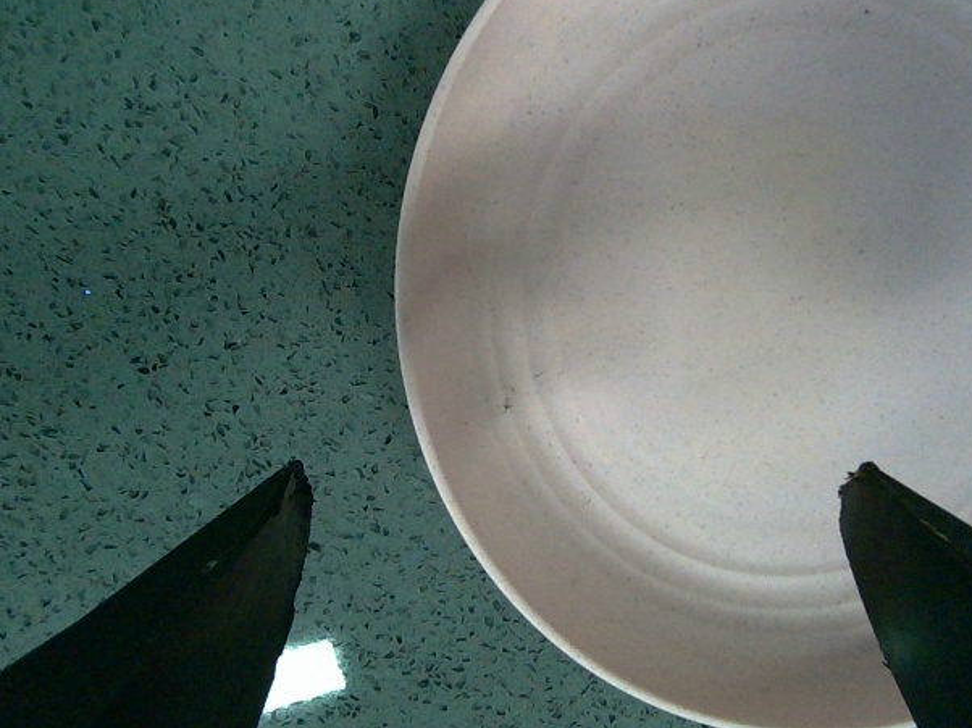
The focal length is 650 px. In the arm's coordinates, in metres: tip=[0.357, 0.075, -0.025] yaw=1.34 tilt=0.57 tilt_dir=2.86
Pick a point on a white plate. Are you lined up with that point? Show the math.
White plate: pixel (716, 244)
Spot straight below the gripper: (538, 445)
Offset right in the picture ≈ 0.047 m
Offset up in the picture ≈ 0.054 m
Picture right, in the arm's axes = (cos(yaw), sin(yaw)) = (cos(1.34), sin(1.34)) = (0.229, 0.973)
Picture up, in the arm's axes = (-sin(yaw), cos(yaw)) = (-0.973, 0.229)
Move = offset right × picture right + offset up × picture up = 0.047 × (0.229, 0.973) + 0.054 × (-0.973, 0.229) = (-0.042, 0.058) m
New position = tip + move = (0.357, 0.075) + (-0.042, 0.058) = (0.315, 0.133) m
Distance to move = √((-0.042)² + 0.058²) = 0.072 m
Lined up (within 0.02 m)? 0.072 ≥ 0.02, so no
